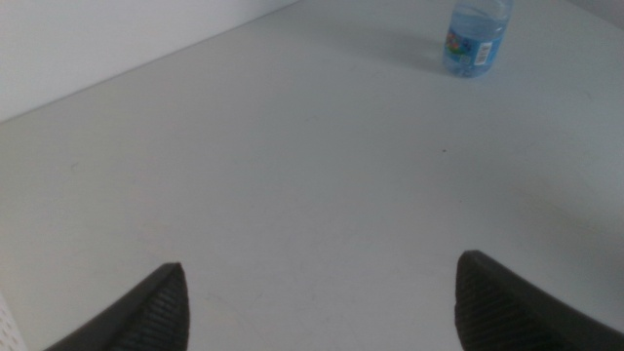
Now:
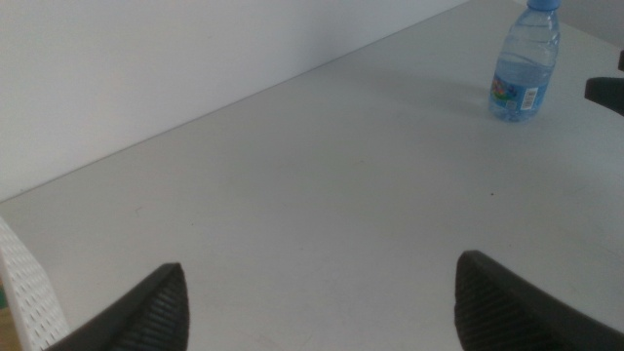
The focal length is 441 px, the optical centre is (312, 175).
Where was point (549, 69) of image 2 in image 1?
[503, 23]
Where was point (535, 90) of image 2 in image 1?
[489, 44]
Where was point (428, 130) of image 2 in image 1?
[382, 85]
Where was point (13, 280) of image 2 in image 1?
out of view
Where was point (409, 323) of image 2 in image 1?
[362, 282]
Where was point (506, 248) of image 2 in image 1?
[456, 205]
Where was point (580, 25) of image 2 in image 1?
out of view
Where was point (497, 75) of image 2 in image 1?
[452, 28]
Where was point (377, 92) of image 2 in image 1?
[331, 43]
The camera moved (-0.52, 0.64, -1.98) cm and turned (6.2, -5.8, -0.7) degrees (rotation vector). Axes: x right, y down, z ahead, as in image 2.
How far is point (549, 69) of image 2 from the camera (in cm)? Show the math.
Match in image 1: (503, 23)
Lens distortion: small
Without the rotation = (503, 23) rotated by (-6.2, 5.8, 0.7) degrees = (553, 71)
Disparity in x = 553 - 549 = 4 px, too small to triangulate
Depth by eye: about 51.6 cm
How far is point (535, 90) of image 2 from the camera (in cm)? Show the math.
Match in image 1: (489, 44)
Lens distortion: small
Without the rotation = (489, 44) rotated by (-6.2, 5.8, 0.7) degrees = (539, 92)
Disparity in x = 539 - 535 = 4 px, too small to triangulate
Depth by eye: about 52.8 cm
